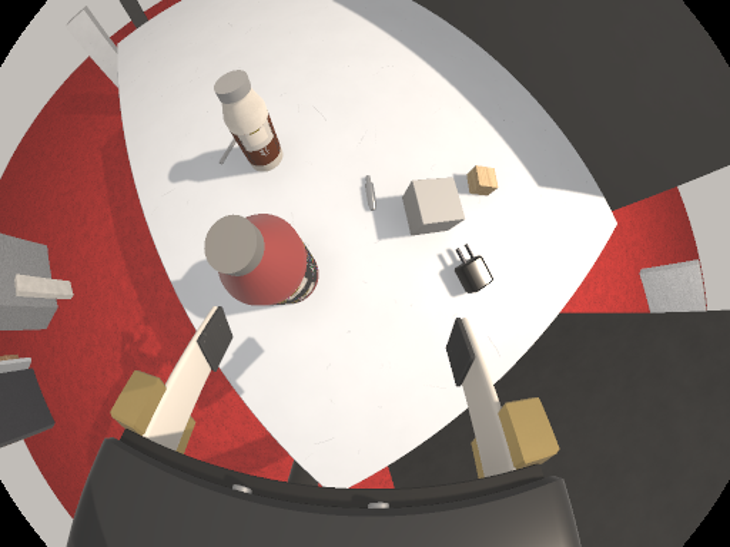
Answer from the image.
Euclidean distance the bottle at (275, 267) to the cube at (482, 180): 25.3 cm
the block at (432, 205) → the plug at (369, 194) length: 7.3 cm
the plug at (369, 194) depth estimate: 27.7 cm
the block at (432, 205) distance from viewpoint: 24.2 cm
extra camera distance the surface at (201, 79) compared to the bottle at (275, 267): 14.3 cm
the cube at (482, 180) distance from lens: 27.3 cm
